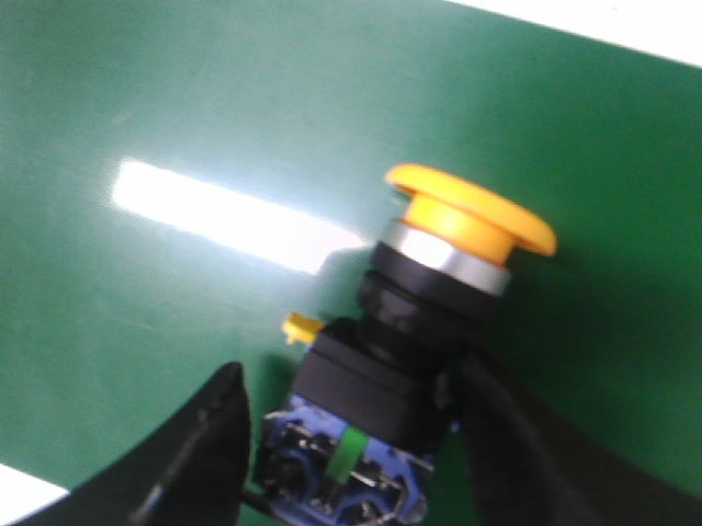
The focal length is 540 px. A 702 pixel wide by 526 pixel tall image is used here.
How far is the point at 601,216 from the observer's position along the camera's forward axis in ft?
0.446

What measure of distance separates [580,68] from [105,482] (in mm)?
136

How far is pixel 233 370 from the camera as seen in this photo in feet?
0.347

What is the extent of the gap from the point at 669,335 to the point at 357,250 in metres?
0.080

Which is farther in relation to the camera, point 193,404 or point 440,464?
point 440,464

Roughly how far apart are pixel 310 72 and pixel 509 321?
3.27 inches

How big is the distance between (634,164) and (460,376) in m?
0.073

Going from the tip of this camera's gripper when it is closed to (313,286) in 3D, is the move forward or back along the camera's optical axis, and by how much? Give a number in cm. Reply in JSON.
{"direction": "forward", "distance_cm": 2.5}

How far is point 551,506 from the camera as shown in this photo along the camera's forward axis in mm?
70

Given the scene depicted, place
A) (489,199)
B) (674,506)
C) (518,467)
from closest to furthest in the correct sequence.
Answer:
(674,506), (518,467), (489,199)

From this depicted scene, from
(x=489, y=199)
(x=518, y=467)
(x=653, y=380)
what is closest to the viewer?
(x=518, y=467)

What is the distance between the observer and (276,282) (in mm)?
143

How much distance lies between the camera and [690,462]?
13.2cm

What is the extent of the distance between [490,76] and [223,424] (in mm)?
105

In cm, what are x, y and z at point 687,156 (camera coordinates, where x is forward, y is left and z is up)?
(13.4, -8.4, 2.3)

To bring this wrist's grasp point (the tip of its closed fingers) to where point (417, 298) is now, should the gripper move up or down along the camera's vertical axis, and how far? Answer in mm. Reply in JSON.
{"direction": "up", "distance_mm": 23}

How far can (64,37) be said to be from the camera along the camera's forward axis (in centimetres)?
15.1

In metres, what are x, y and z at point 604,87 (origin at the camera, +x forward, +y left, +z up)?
(0.137, -0.065, 0.041)

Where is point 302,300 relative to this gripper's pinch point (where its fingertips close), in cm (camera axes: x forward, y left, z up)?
(2.6, 1.5, 1.9)

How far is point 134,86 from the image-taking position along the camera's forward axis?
149 millimetres

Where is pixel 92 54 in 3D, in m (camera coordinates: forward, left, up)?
(0.150, 0.070, 0.054)

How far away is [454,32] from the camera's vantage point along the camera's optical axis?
14.1 centimetres

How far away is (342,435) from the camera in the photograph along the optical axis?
0.333 feet

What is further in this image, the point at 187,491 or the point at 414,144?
the point at 414,144

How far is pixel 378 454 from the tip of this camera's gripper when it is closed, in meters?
0.017

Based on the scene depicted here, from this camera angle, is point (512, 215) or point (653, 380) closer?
point (512, 215)

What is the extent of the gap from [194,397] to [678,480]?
0.117 metres
